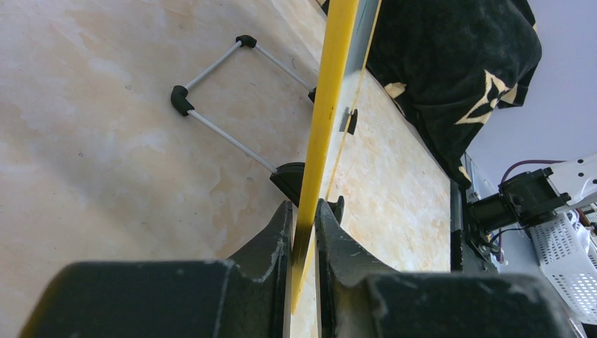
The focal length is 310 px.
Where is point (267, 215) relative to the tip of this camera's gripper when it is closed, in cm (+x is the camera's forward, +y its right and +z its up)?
(9.5, -2.9, -1.8)

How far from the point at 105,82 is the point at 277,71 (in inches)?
7.79

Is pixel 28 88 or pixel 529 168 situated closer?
pixel 28 88

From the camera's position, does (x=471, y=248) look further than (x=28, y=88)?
Yes

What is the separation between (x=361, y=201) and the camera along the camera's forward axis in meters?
0.354

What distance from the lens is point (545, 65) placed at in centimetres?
69.4

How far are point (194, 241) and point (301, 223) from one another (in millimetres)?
104

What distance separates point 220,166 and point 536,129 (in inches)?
33.47

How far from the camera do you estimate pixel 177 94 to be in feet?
0.760

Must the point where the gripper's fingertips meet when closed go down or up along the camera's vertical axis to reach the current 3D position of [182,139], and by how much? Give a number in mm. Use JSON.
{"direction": "up", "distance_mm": 41}

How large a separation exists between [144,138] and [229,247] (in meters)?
0.093

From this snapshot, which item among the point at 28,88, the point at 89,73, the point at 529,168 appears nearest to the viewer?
the point at 28,88

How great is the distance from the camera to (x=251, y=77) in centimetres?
31.9

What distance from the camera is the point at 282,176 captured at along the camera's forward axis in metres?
0.249

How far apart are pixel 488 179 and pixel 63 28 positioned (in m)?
0.974

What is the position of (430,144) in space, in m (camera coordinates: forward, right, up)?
(0.634, 0.265, 0.051)

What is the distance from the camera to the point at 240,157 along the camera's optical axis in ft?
0.835

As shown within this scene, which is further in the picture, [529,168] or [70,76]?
[529,168]

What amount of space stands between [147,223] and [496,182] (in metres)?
0.947

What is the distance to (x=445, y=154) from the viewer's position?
0.627m

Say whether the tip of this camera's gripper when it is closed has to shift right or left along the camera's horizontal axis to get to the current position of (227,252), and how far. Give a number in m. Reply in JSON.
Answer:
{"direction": "left", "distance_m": 0.052}

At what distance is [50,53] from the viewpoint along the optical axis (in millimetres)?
186

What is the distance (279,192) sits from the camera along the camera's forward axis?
26.6 cm

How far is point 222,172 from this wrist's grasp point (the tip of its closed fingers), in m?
0.107

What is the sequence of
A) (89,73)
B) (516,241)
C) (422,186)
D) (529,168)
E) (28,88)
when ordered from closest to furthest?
(28,88)
(89,73)
(422,186)
(516,241)
(529,168)

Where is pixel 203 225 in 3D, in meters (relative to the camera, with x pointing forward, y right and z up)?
(0.202, -0.067, -0.038)

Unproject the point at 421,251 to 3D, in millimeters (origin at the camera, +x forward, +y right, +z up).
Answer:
(400, 155, -109)
